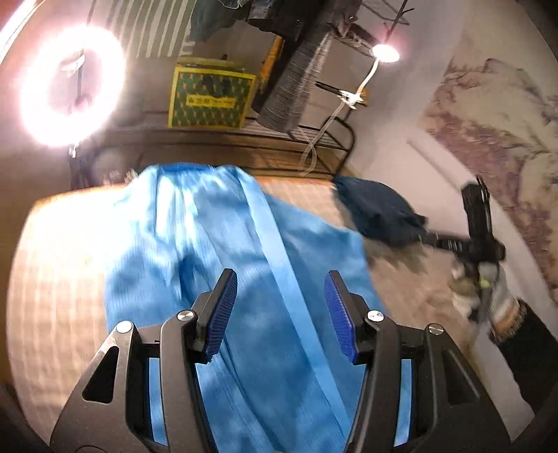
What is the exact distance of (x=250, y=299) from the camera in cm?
32.6

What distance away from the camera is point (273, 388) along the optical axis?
23.9 centimetres

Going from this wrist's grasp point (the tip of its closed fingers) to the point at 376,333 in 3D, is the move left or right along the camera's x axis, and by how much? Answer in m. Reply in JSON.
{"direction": "right", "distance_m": 0.037}

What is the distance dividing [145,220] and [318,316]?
0.363 meters

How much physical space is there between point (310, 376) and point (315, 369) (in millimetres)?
13

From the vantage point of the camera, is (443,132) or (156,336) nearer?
(156,336)

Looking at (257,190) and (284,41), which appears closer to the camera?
(257,190)

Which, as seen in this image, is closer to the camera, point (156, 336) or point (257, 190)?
point (156, 336)

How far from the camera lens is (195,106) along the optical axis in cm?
73.6

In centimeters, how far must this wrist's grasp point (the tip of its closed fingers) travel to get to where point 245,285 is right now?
22.9

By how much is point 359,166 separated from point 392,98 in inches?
24.36

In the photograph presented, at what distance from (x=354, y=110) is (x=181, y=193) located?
1.664 m

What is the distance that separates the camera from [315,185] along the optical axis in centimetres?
63.6

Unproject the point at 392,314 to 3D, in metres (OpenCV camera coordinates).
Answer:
(0.242, 0.202, 0.389)

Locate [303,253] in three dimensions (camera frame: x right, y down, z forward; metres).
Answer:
(0.045, 0.063, 0.413)

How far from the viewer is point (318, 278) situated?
1.264 ft

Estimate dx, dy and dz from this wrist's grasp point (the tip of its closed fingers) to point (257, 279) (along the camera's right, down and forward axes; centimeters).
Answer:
(-3.9, 6.4, 22.5)

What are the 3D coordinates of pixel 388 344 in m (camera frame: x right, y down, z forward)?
(0.039, 0.045, 0.062)

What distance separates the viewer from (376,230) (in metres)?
0.536

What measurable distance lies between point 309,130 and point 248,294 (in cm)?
119.9

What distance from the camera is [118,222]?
1.090ft

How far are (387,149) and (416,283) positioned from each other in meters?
1.153

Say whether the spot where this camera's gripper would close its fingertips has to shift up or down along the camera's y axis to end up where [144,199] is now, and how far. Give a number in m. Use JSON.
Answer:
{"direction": "up", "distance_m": 0.081}

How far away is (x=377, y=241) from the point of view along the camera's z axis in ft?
1.796

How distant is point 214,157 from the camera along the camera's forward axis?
112.0 centimetres

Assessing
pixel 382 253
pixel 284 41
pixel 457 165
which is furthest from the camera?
pixel 457 165

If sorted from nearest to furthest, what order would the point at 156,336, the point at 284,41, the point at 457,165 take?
the point at 156,336 < the point at 284,41 < the point at 457,165
